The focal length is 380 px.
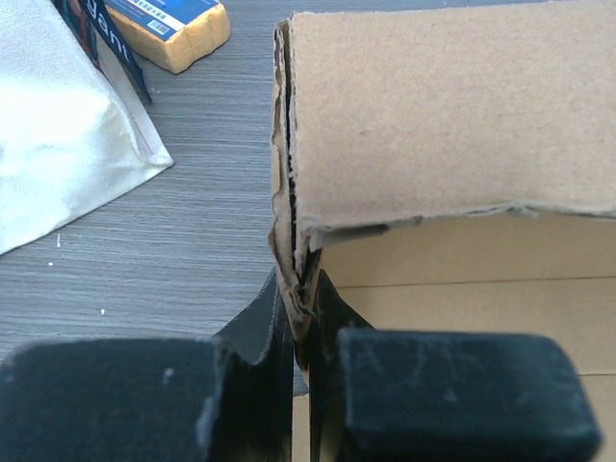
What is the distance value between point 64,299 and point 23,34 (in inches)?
6.17

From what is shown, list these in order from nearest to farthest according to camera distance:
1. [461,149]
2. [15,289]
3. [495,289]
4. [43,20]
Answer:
[461,149]
[43,20]
[495,289]
[15,289]

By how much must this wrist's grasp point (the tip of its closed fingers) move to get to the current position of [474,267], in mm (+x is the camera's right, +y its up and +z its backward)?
(94, 0, -57)

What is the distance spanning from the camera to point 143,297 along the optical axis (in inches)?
9.66

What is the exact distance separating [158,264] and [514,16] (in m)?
0.24

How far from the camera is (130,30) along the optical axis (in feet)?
1.01

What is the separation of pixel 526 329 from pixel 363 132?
0.20m

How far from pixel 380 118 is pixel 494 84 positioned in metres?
0.03

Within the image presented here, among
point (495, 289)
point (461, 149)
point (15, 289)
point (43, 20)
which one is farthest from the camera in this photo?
point (15, 289)

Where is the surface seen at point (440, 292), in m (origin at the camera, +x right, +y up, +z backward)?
(0.079, -0.036, -0.228)

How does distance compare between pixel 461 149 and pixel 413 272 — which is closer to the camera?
pixel 461 149

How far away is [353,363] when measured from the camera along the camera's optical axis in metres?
0.03

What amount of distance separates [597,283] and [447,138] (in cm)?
22.0

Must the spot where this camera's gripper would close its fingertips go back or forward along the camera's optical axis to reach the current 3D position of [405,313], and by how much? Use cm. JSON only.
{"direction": "forward", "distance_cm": 7.5}

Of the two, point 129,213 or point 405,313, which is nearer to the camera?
point 405,313

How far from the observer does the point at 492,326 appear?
0.22m

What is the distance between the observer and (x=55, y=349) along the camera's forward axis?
34 mm

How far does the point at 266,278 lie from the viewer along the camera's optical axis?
0.810ft

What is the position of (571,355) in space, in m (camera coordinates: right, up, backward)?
(0.152, -0.071, -0.217)

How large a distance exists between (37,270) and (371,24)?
274mm

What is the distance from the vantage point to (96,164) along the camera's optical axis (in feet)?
0.81

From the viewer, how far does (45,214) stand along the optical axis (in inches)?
10.07

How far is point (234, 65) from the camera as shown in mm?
326

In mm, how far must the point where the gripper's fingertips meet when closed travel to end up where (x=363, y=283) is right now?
86

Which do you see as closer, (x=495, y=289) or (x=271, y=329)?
(x=271, y=329)

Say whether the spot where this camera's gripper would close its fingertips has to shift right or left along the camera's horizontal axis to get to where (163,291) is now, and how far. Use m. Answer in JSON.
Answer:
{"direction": "left", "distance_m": 0.092}

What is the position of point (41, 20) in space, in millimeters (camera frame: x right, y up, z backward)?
(-130, 103, -182)
